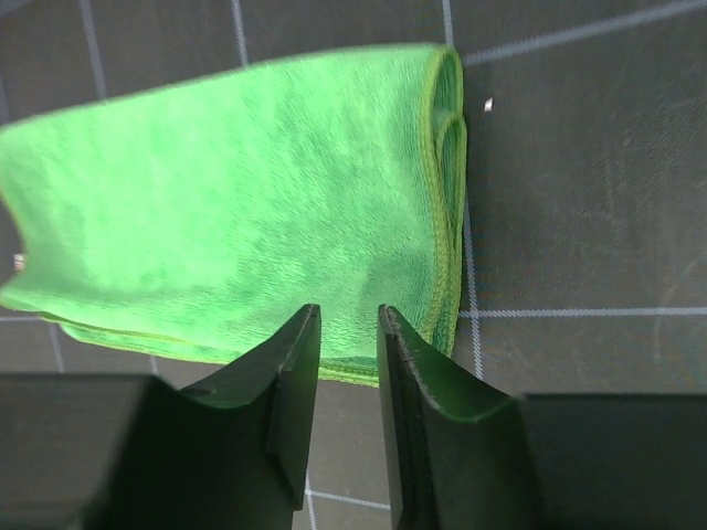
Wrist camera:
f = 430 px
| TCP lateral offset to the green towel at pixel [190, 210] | Left 0.086 m |
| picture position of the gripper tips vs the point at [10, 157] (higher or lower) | Lower |
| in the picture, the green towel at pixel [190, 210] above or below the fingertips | Above |
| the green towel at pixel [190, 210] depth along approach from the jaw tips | 0.088 m |
